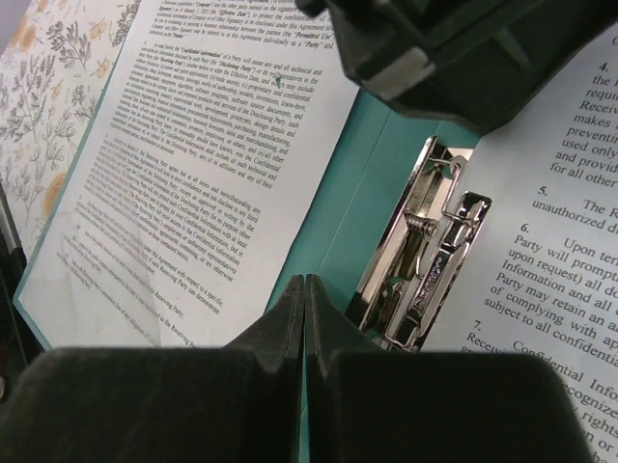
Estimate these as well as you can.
Which is further off, the point at column 563, row 317 or the point at column 245, row 233? the point at column 245, row 233
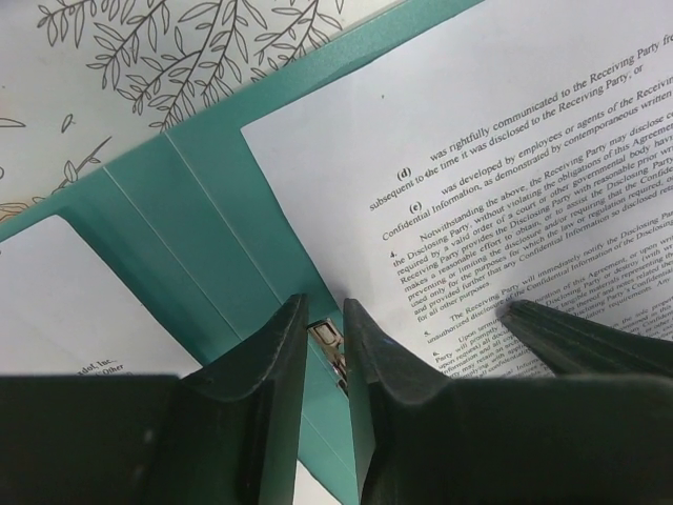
Which is further off, the point at column 539, row 300 or the point at column 373, row 392? the point at column 539, row 300
